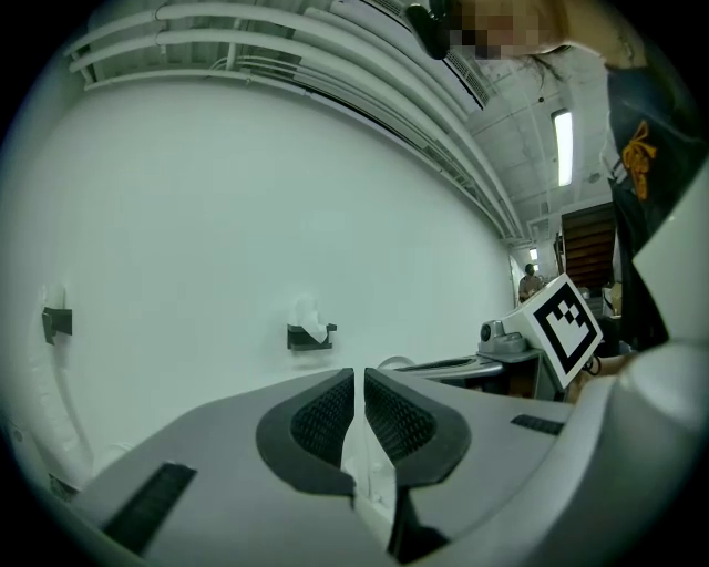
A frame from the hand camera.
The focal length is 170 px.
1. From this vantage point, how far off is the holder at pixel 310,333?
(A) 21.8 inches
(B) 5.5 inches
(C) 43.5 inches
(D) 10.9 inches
A
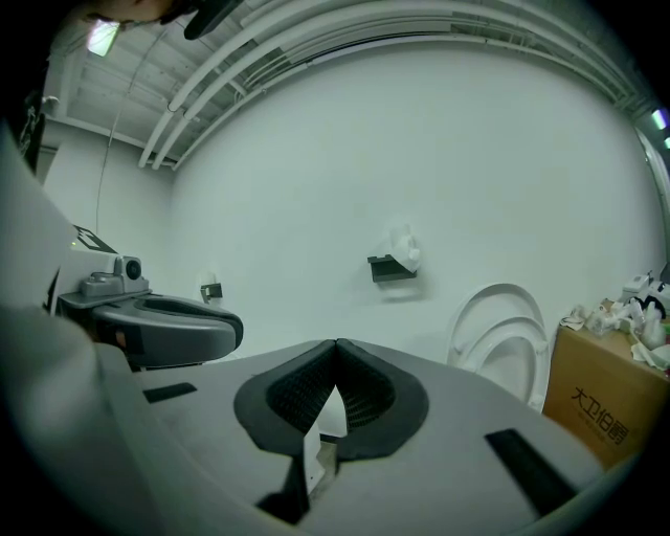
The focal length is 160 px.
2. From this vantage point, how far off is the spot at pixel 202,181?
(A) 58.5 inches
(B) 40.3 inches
B
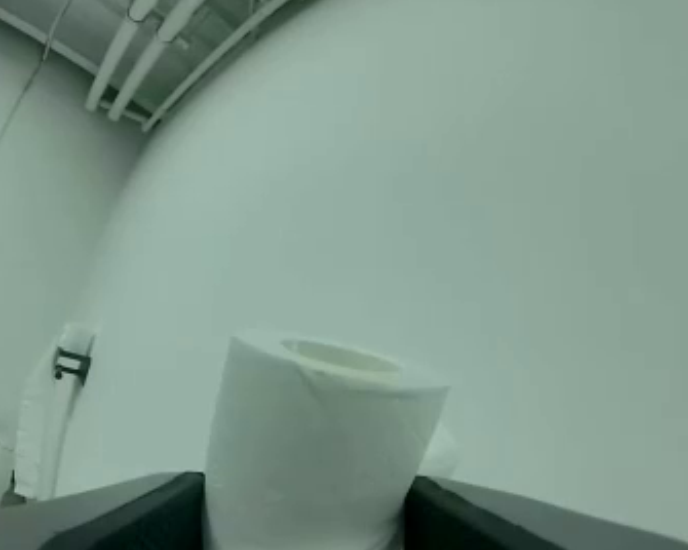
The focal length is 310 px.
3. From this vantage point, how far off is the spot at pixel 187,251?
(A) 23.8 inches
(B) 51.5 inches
A
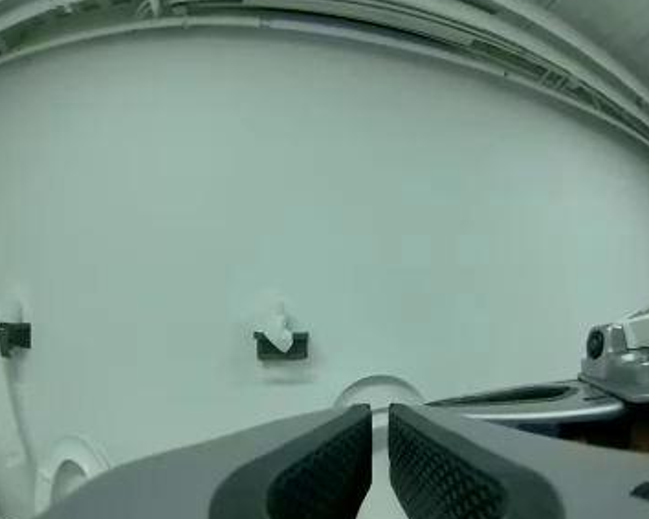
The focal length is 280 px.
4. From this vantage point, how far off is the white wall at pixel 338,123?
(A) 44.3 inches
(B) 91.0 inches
A
